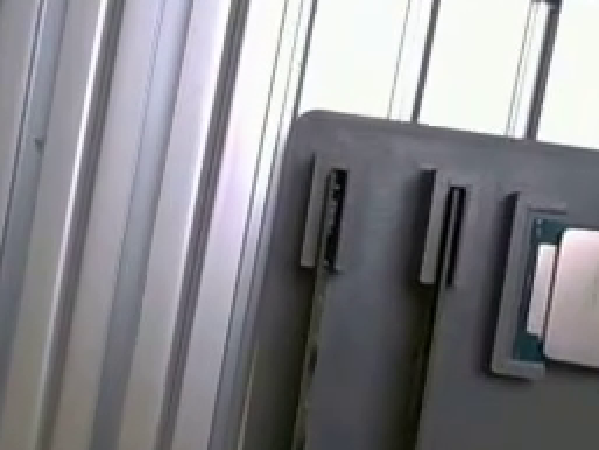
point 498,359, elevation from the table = 19 millimeters.
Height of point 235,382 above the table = 0 millimeters.
